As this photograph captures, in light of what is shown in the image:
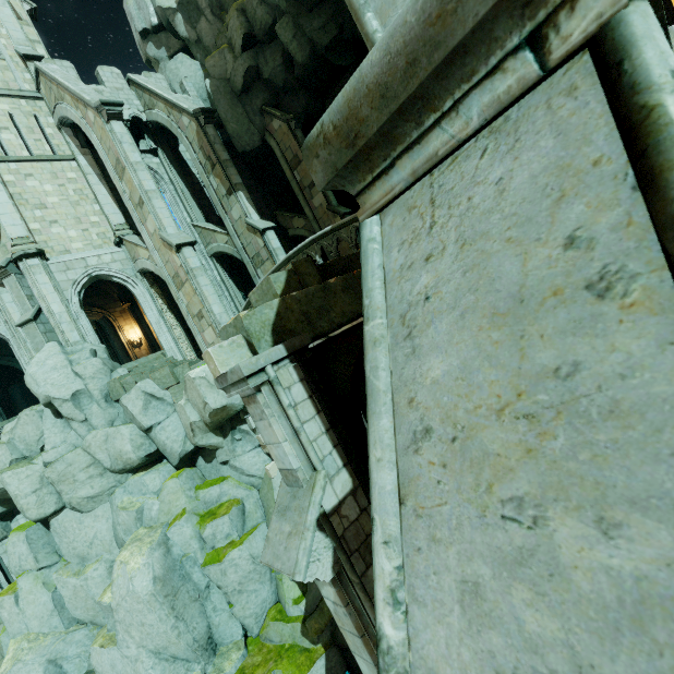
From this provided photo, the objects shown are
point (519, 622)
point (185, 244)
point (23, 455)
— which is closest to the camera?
point (519, 622)

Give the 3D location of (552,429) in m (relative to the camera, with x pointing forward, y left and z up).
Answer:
(0.63, -0.40, -0.17)

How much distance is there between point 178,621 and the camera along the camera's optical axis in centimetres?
1207

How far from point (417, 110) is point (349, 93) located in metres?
0.21

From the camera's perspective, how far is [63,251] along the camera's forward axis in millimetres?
17132

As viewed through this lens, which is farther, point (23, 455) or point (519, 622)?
point (23, 455)

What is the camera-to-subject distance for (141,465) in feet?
49.0

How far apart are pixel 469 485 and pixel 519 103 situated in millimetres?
885

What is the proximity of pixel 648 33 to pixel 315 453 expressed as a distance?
4.30 metres

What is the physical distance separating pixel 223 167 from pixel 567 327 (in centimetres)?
1946

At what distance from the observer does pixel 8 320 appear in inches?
627

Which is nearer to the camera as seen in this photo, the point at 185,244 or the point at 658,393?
the point at 658,393

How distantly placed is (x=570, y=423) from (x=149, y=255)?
18.8 metres

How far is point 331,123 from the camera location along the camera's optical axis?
108 centimetres

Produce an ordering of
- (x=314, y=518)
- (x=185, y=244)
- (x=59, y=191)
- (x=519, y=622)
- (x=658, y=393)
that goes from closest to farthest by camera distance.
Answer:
(x=658, y=393), (x=519, y=622), (x=314, y=518), (x=185, y=244), (x=59, y=191)

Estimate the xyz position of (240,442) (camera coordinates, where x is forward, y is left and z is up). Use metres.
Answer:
(14.64, 4.02, -4.41)

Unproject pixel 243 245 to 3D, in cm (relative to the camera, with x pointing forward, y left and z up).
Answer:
(1843, 487, 478)

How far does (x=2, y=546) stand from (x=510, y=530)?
2431cm

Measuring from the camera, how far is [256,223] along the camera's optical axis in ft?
55.7

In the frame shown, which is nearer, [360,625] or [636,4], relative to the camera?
[636,4]

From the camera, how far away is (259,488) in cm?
1483

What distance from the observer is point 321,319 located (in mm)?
5240

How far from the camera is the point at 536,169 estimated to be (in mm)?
754
